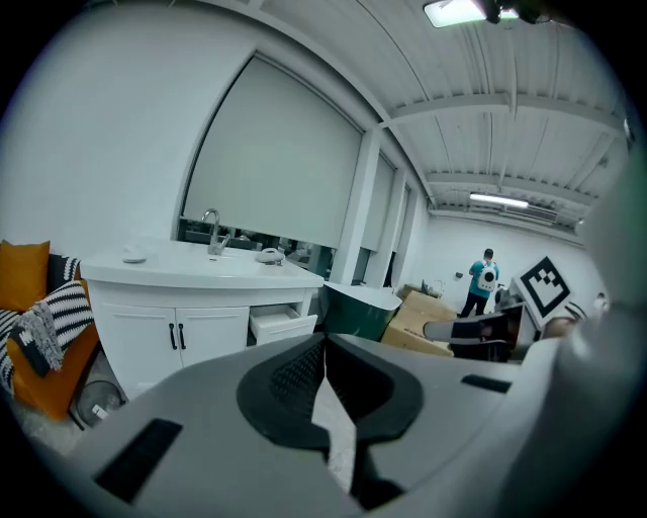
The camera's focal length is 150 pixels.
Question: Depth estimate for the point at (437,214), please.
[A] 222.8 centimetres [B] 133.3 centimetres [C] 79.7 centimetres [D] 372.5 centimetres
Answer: D

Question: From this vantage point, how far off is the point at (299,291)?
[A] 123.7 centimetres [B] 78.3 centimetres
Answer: B

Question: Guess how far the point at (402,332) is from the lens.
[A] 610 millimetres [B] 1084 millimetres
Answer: B

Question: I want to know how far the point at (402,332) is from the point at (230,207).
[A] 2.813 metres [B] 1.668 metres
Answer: B

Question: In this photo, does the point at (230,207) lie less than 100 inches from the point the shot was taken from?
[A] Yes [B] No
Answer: A

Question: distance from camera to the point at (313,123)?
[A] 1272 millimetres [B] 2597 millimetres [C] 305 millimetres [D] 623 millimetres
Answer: A

